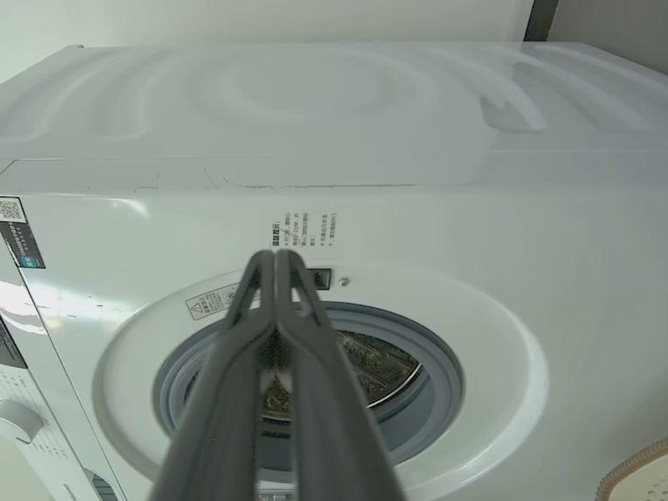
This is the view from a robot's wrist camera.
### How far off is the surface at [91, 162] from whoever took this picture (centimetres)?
31 cm

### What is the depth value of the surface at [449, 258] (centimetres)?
35 cm

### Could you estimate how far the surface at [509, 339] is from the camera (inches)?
18 in

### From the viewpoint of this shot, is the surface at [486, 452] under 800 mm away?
yep

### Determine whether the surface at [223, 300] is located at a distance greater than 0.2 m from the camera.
yep

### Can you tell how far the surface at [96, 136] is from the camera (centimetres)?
35 cm

